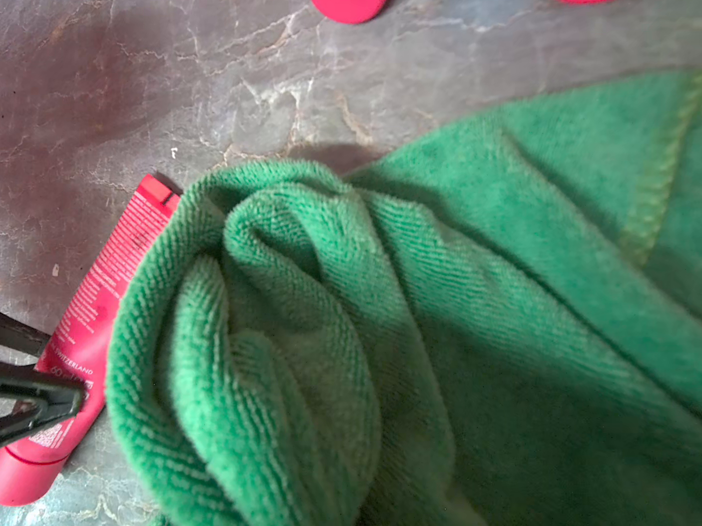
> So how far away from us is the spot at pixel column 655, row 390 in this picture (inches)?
Maybe 3.2 in.
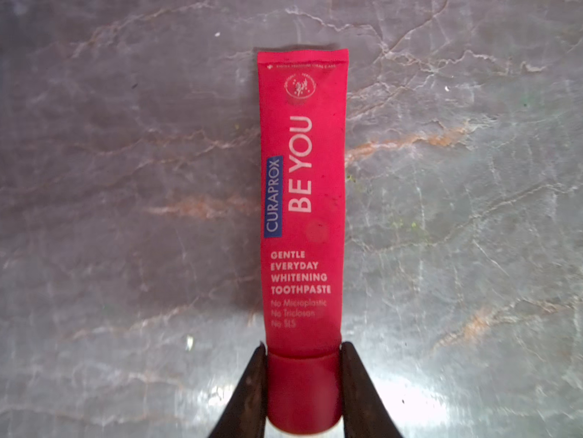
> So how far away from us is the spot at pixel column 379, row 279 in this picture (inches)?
Maybe 5.2 in.
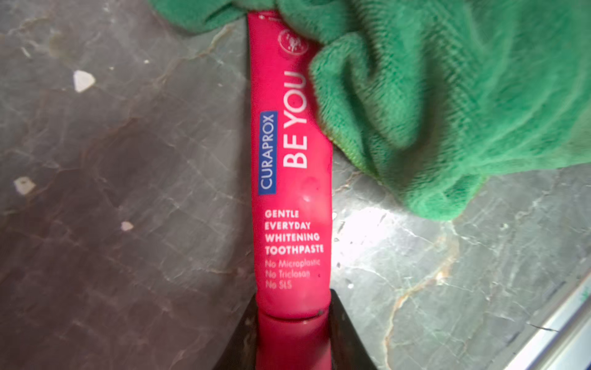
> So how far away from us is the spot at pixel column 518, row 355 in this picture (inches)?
Maybe 4.7 in.
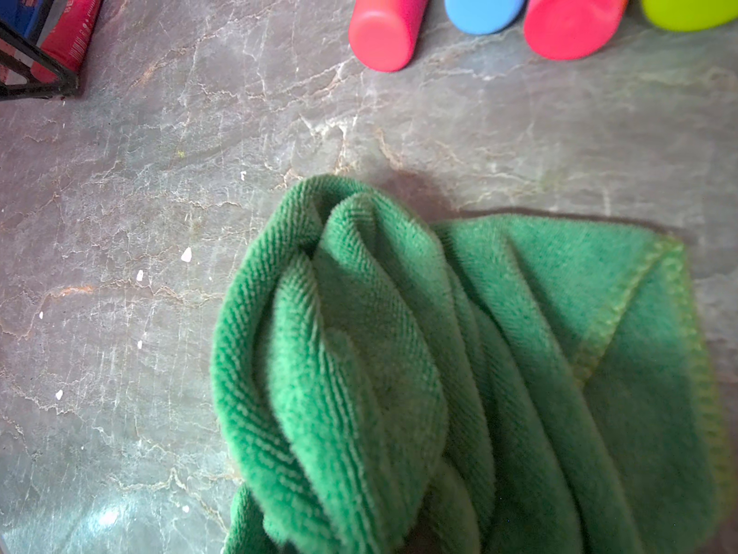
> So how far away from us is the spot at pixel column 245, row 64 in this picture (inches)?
Maybe 7.7 in.
